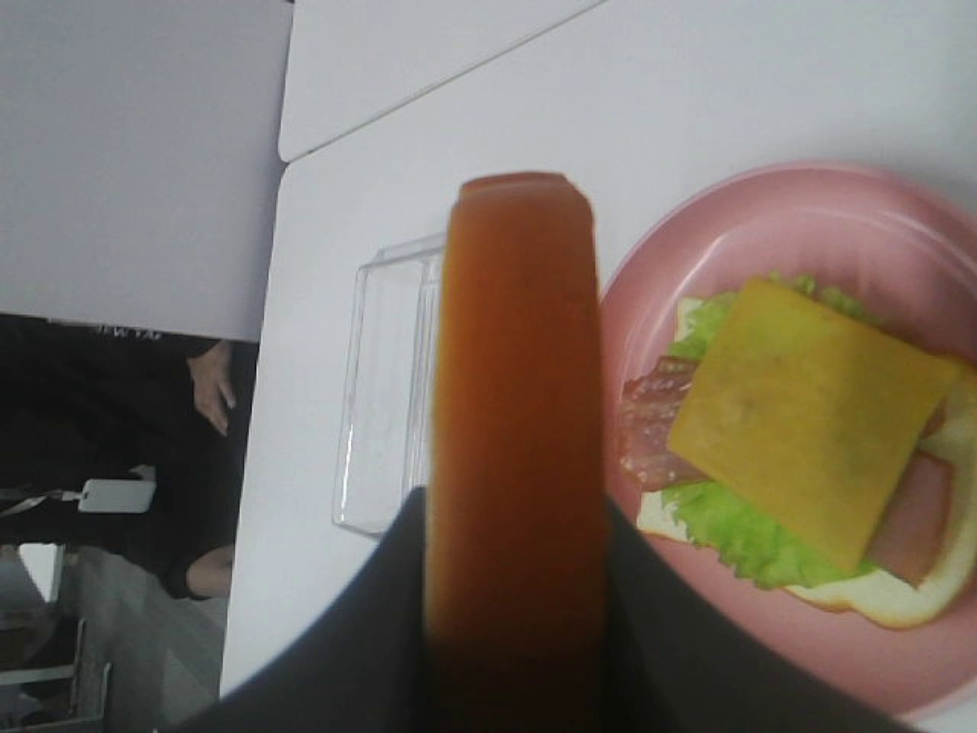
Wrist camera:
> Turn the image a quarter turn counterclockwise. Which of the bread slice at (880, 596) or the sandwich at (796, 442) would then be further right?
the bread slice
> Suppose the image is mirrored top-to-bottom; is the bread slice at (880, 596) then positioned higher in it than the sandwich?
yes
